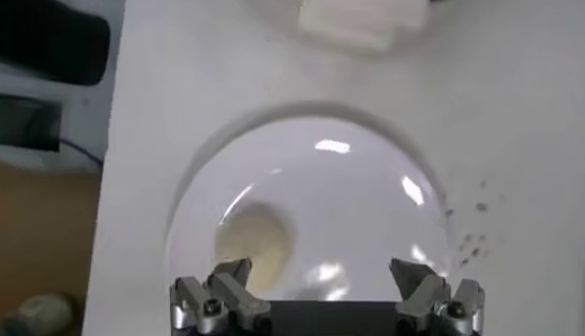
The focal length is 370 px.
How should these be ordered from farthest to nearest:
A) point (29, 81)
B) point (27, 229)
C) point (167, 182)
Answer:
point (27, 229)
point (29, 81)
point (167, 182)

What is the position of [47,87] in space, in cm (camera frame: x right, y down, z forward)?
(-56.9, -18.8, 87.5)

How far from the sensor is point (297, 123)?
40.4 cm

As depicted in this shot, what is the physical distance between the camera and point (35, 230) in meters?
1.084

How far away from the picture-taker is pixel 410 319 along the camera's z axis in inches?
5.63

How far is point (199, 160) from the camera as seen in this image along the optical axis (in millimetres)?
416

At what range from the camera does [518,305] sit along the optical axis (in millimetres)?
437

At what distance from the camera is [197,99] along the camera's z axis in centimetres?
41.9

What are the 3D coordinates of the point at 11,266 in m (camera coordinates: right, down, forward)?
(-0.811, 0.287, 1.074)

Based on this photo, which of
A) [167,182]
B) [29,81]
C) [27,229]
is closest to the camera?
[167,182]

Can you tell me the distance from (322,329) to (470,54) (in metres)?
0.419

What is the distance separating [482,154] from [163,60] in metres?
0.390

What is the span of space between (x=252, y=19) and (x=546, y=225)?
0.435 metres

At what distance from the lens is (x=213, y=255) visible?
40.5 cm

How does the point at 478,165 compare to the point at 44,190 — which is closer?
the point at 478,165

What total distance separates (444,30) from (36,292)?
1244 mm

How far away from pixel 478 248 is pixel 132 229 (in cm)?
40.5

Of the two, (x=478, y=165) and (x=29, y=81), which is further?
(x=29, y=81)

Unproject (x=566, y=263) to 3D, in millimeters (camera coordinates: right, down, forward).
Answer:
(343, 120, 443)

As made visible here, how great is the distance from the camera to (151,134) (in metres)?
0.413

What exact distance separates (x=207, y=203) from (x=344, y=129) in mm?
171

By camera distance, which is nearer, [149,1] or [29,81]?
[149,1]

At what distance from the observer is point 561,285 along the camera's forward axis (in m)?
0.441
